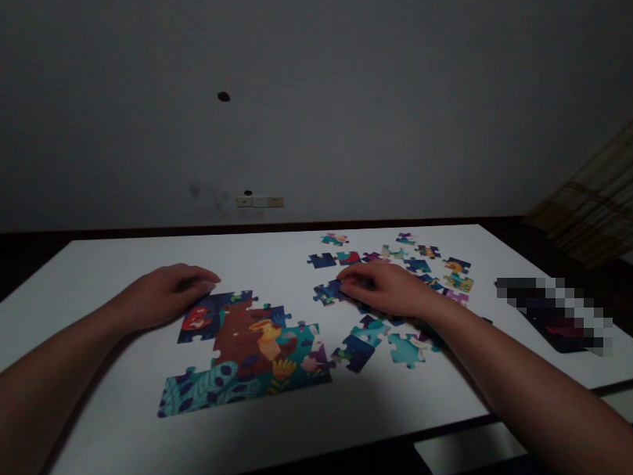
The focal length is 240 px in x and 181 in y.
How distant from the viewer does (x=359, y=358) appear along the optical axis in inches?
11.44

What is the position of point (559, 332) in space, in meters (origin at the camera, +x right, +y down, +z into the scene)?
(0.360, 0.185, 0.310)

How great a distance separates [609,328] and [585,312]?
3.9 centimetres

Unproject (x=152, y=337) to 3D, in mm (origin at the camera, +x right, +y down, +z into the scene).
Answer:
(-210, 171, 325)

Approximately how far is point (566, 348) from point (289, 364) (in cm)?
38.8

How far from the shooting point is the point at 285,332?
326 mm

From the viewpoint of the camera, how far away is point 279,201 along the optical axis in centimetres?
146.7

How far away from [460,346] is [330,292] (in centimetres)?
19.7

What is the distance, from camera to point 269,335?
32.1cm

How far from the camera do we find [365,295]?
1.060 ft

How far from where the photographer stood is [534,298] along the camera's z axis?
1.160 ft

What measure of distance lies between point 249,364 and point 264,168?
1.347 m

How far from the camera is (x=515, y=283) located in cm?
39.3

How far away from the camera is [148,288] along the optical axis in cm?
33.1

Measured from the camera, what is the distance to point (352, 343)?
1.014ft

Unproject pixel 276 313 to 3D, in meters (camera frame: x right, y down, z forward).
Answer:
(-0.057, 0.149, 0.355)

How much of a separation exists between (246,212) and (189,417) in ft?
4.268
